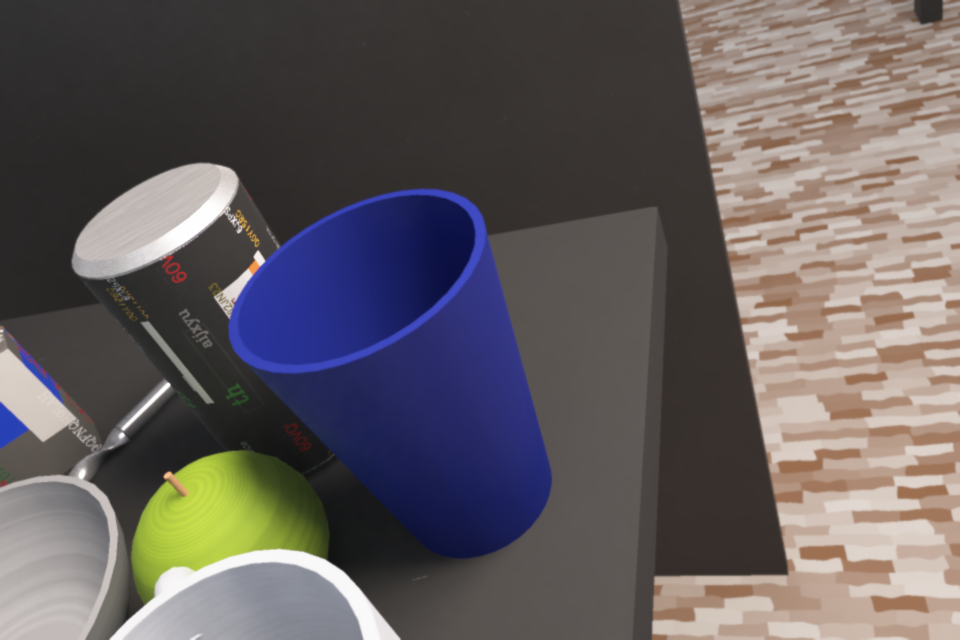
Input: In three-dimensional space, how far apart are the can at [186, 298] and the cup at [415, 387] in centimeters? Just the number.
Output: 10.7
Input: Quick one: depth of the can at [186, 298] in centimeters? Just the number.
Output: 27.8
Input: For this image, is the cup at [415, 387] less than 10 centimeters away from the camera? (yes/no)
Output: No
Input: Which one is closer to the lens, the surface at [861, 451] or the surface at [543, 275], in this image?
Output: surface at [543, 275]
